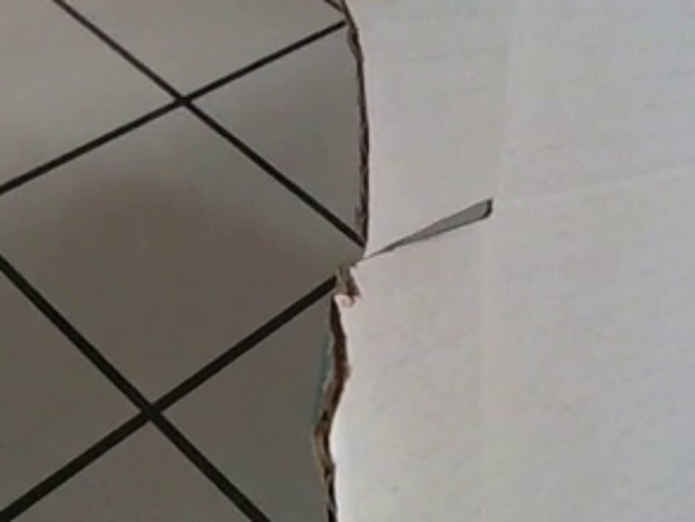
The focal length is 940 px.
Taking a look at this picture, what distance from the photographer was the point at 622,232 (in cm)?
13.1

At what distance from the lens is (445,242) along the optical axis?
10.2 cm

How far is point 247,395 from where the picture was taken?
277mm

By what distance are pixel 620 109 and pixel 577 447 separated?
4.7 cm

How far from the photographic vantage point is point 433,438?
104mm

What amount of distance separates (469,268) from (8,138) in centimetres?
26.4

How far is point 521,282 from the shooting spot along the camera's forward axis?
0.116 m

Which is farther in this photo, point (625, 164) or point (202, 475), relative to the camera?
point (202, 475)

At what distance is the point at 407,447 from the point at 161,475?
0.557 ft

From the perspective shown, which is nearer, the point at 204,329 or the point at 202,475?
the point at 202,475

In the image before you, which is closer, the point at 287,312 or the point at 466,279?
the point at 466,279

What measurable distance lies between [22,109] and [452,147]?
278 mm

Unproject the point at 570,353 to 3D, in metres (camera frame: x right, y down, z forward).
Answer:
(0.030, 0.013, 0.128)

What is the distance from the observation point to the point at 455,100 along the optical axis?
9.9cm

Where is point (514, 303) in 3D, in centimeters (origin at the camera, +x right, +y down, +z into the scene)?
(2.0, 0.5, 11.6)

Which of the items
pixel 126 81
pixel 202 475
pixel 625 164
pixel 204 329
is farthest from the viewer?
pixel 126 81

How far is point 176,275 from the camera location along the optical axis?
0.303 meters

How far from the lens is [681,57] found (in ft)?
0.432

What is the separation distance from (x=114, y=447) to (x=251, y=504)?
0.041 meters

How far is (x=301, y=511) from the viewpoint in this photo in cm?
25.5

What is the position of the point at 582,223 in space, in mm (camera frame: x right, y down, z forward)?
(31, -5, 124)

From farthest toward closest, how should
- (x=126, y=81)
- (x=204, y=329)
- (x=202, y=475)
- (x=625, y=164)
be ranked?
(x=126, y=81)
(x=204, y=329)
(x=202, y=475)
(x=625, y=164)
